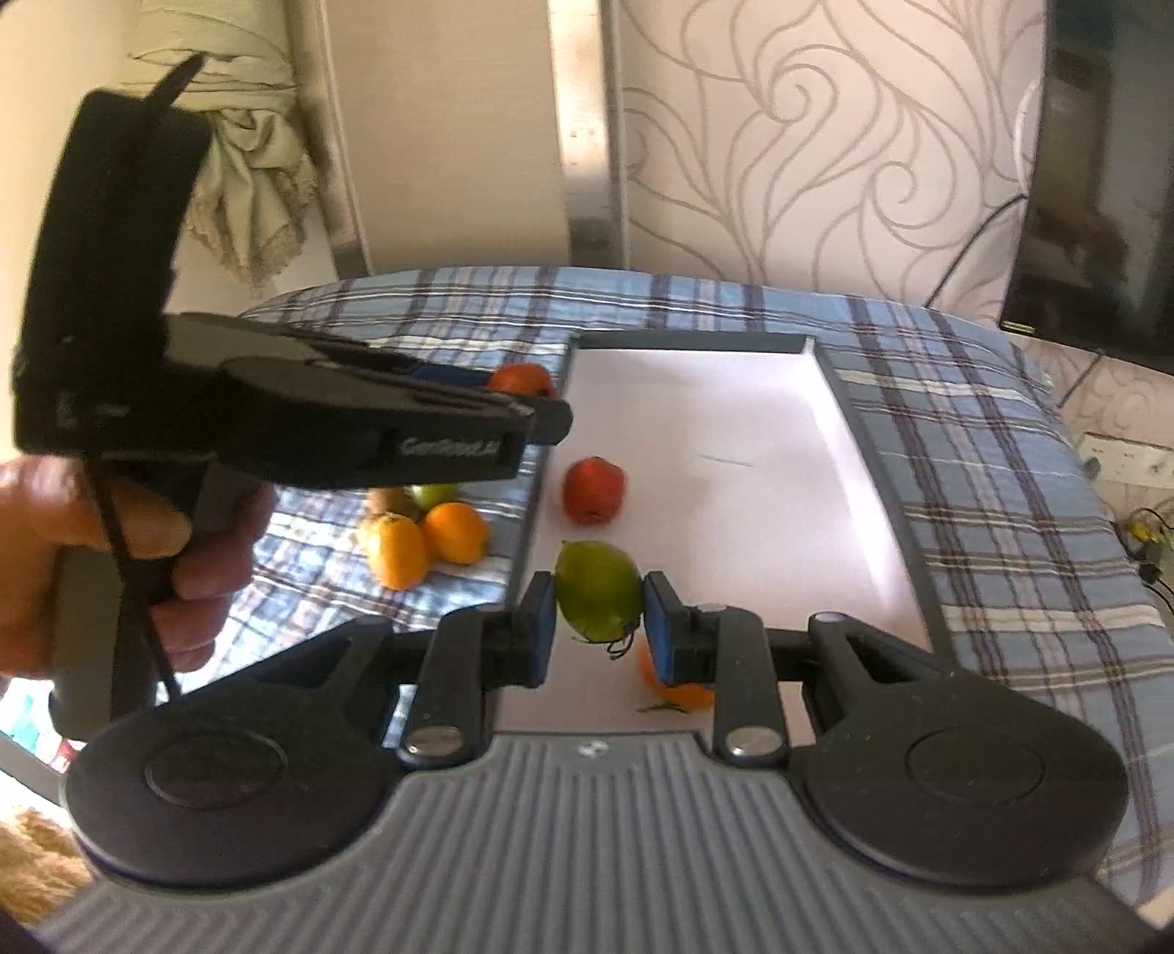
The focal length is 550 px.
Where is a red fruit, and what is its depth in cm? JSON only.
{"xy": [593, 489], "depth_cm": 26.6}
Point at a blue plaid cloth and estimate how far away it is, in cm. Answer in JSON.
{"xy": [990, 456], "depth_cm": 30.4}
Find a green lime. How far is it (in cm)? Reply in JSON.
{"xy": [599, 599], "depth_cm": 13.3}
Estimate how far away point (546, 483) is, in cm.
27.6
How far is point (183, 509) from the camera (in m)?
0.100
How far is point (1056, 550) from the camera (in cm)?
23.8
